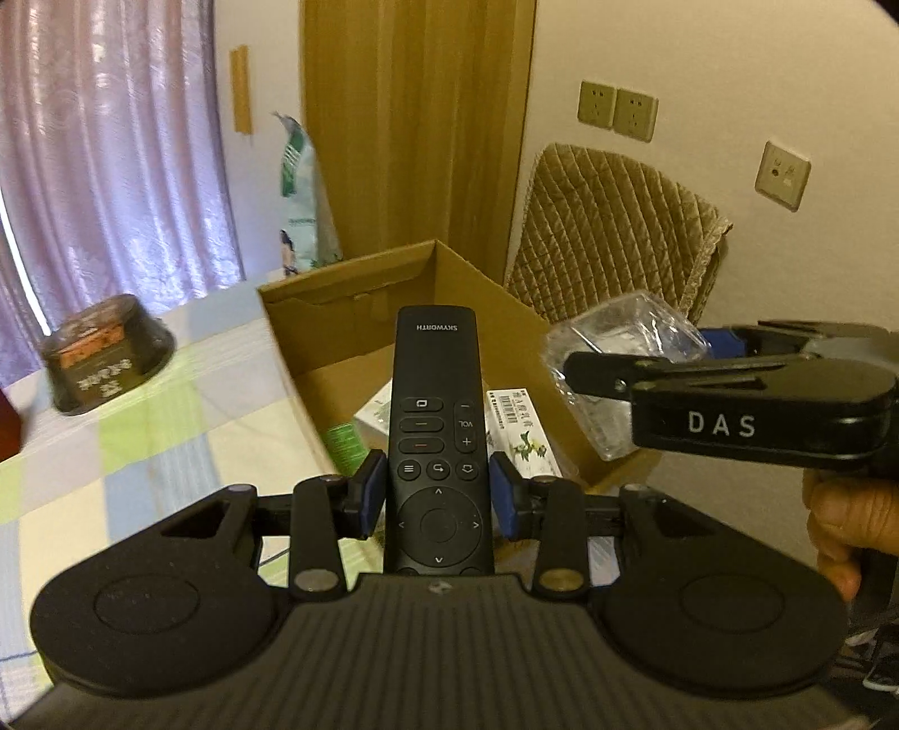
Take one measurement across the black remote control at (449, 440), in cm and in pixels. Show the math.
True size ≈ 3.6 cm
Opposite edges: (389, 440), (485, 440)
Size in the image = 485 − 389 = 96 px
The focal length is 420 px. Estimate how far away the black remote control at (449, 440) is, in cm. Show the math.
Distance from the camera = focal length × true size / size in the image = 420 × 3.6 / 96 = 15.8 cm
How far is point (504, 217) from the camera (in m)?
0.946
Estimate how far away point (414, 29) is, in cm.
54.0
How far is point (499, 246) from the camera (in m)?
0.994
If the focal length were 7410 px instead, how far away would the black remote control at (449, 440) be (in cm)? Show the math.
Distance from the camera = focal length × true size / size in the image = 7410 × 3.6 / 96 = 277.9 cm
